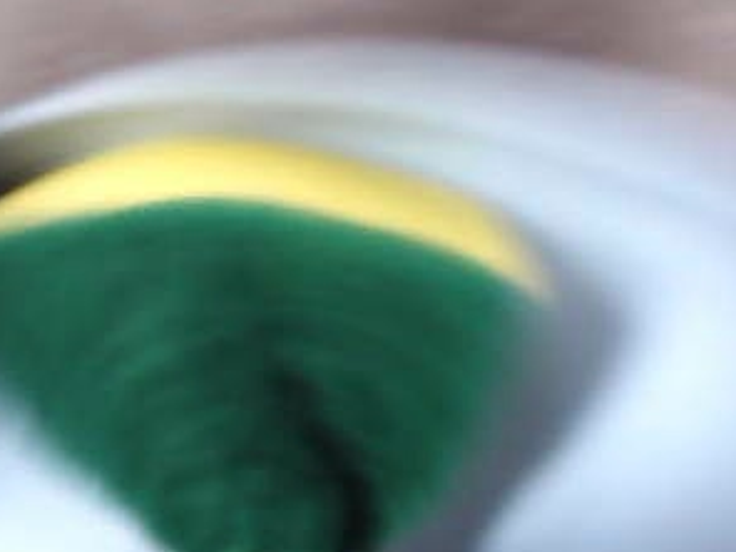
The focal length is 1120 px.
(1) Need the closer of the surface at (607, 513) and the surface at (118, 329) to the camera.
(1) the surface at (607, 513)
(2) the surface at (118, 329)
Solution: (2)
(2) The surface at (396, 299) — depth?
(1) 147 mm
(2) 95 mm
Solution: (1)
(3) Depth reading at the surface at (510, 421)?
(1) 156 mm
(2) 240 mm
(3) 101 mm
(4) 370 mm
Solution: (2)
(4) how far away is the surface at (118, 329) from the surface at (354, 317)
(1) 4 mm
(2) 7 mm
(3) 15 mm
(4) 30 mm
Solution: (4)
